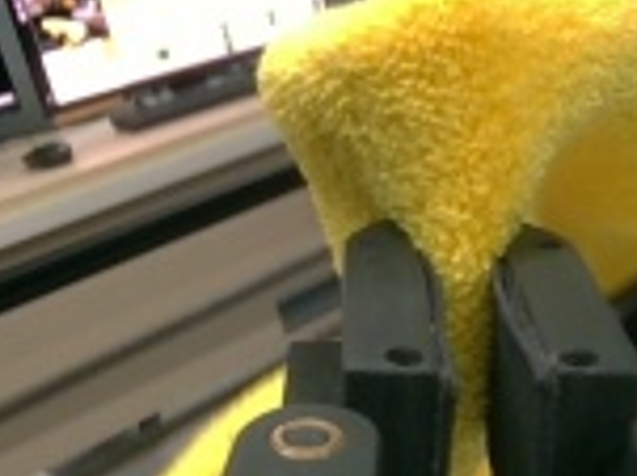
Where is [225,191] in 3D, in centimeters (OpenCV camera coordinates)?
(-11.8, -5.9, 118.5)

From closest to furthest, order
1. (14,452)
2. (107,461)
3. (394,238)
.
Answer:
(394,238) → (14,452) → (107,461)

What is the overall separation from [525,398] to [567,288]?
14 millimetres

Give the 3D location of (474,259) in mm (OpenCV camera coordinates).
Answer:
(17, 2, 98)

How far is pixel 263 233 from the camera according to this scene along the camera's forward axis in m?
1.60

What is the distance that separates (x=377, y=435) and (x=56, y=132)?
178.2 cm

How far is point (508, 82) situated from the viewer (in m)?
0.10

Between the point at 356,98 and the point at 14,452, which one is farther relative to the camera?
the point at 14,452

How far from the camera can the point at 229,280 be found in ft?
5.15

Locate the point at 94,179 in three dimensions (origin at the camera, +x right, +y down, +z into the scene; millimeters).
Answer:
(-332, -88, 1386)

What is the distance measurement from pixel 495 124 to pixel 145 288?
1.42 meters

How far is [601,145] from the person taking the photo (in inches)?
4.77

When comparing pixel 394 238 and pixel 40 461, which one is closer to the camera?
pixel 394 238

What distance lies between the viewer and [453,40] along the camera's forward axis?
0.328ft

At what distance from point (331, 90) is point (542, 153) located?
1.00 inches

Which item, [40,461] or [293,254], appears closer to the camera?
[40,461]

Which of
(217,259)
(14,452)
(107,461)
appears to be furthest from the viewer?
(107,461)

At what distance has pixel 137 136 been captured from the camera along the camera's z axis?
155.5 centimetres

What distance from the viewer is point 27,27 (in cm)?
169.3

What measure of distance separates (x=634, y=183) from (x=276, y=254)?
1490mm

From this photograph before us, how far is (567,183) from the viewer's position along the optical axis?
0.12m

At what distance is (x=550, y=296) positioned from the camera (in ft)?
0.29

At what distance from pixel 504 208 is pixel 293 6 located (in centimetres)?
187.3
